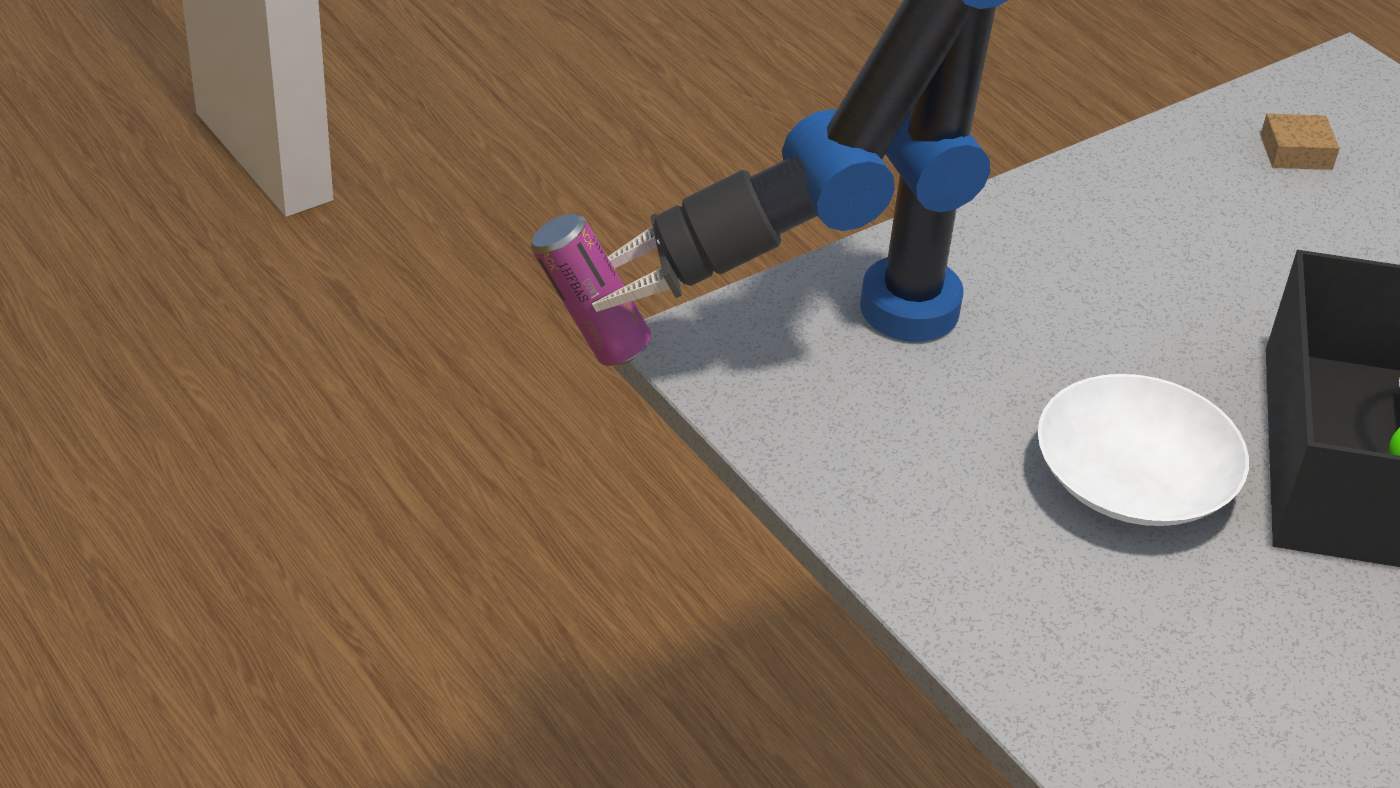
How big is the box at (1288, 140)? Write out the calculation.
Real size ≈ 7.4 cm
Opposite edges: (1262, 140), (1336, 142)
Apparent size = √((1336 - 1262)² + (142 - 140)²) = 74 px
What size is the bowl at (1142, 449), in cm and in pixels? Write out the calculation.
Real size ≈ 18.1 cm
Opposite edges: (1039, 420), (1245, 479)
Apparent size = √((1245 - 1039)² + (479 - 420)²) = 214 px
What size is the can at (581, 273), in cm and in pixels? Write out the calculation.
Real size ≈ 14.1 cm
Opposite edges: (550, 221), (632, 359)
Apparent size = √((632 - 550)² + (359 - 221)²) = 161 px
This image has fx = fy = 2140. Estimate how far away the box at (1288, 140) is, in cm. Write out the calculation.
Distance = focal length · real size / apparent size = 2140 · 7.4 / 74 = 214.0 cm
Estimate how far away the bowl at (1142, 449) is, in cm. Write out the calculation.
Distance = focal length · real size / apparent size = 2140 · 18.1 / 214 = 181.0 cm
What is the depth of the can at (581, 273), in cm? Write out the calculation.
Distance = focal length · real size / apparent size = 2140 · 14.1 / 161 = 187.4 cm
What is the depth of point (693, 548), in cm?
306.8
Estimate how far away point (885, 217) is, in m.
3.66
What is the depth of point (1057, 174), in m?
2.19
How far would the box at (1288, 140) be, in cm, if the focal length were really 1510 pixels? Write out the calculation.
Distance = focal length · real size / apparent size = 1510 · 7.4 / 74 = 151.0 cm
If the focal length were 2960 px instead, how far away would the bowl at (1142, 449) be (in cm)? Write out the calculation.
Distance = focal length · real size / apparent size = 2960 · 18.1 / 214 = 250.4 cm
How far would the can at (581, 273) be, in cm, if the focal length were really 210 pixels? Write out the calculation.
Distance = focal length · real size / apparent size = 210 · 14.1 / 161 = 18.4 cm
